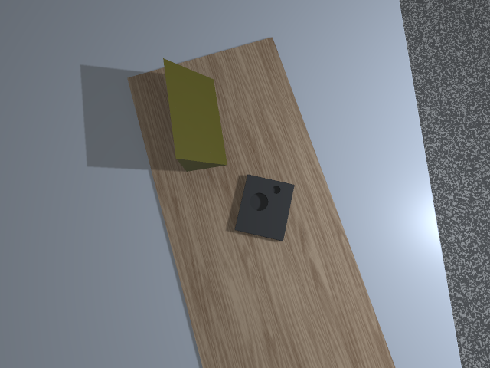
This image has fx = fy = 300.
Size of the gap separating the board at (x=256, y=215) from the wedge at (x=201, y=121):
3.2 centimeters
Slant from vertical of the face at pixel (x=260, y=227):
90°
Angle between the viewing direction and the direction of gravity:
11°
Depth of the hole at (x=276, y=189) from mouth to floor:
0.5 centimeters
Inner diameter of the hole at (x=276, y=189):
1.1 centimeters
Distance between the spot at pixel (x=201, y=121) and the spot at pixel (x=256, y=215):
14.7 centimeters
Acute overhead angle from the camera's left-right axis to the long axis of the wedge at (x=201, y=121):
81°
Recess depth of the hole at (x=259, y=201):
0.7 centimeters
